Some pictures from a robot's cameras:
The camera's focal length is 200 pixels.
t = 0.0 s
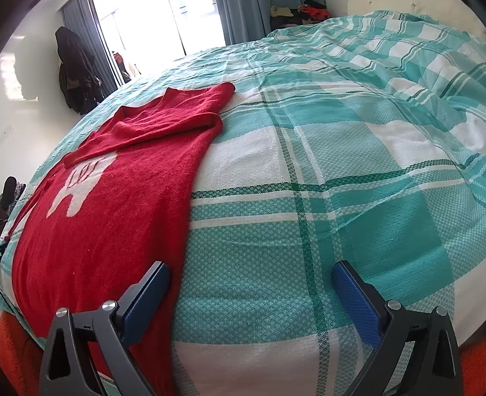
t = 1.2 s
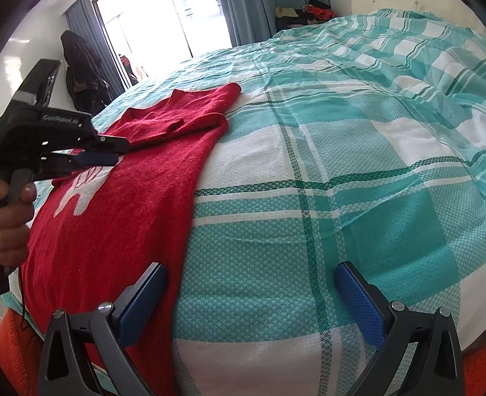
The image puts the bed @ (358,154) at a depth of 13.4 centimetres.
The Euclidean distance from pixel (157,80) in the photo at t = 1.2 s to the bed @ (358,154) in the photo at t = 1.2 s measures 104.8 centimetres.
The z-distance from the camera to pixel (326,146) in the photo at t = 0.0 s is 15.1 centimetres.
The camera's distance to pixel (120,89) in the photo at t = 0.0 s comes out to 100.3 centimetres.
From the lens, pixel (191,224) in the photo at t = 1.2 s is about 12.4 centimetres away.
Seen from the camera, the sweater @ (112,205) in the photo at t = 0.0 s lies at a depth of 14.1 centimetres.
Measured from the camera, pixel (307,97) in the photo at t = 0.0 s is 23.7 centimetres away.
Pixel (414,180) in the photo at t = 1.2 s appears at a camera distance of 10.2 centimetres.
